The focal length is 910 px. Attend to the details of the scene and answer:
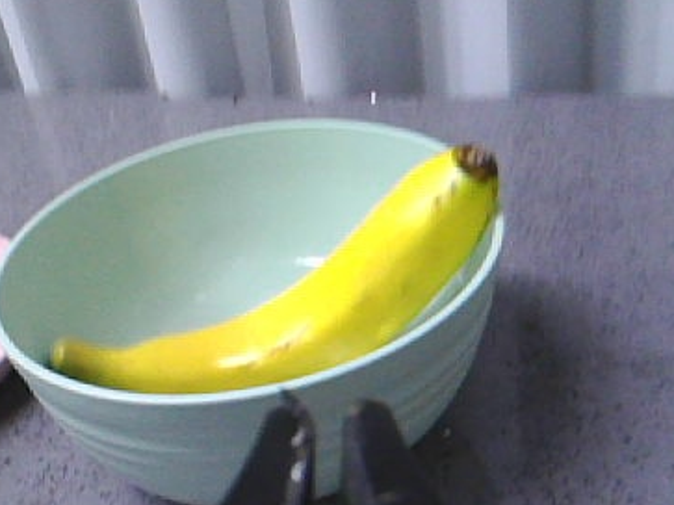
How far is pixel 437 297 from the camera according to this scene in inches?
13.67

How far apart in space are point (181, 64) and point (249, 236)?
1.151ft

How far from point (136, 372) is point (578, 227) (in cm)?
26.6

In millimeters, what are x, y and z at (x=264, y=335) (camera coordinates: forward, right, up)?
(365, -29, -33)

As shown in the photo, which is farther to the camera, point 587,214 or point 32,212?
point 32,212

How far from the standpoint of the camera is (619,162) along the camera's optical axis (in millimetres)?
561

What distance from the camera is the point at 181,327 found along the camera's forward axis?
427 millimetres

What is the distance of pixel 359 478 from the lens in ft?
0.308

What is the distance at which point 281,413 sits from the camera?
0.369 ft

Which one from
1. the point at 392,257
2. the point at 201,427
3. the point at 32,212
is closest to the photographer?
the point at 201,427

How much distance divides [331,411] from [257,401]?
0.025 m

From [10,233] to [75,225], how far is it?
21.4cm

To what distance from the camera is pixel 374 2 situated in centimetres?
67.8

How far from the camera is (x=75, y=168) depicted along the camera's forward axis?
0.662 meters

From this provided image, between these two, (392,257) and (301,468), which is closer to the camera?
(301,468)

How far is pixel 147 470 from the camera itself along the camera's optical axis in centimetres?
30.3

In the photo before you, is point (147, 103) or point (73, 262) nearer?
point (73, 262)

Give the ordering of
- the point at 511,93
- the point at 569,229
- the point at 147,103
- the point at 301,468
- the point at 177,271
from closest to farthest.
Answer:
the point at 301,468 < the point at 177,271 < the point at 569,229 < the point at 511,93 < the point at 147,103

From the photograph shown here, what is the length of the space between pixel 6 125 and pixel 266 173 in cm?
40.3

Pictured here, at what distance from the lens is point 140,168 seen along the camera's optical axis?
420 millimetres

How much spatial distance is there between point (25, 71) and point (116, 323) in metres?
0.475

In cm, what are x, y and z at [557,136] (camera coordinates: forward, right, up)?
(60.5, 14.6, 7.7)

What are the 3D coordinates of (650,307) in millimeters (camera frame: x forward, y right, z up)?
(436, 148, -26)
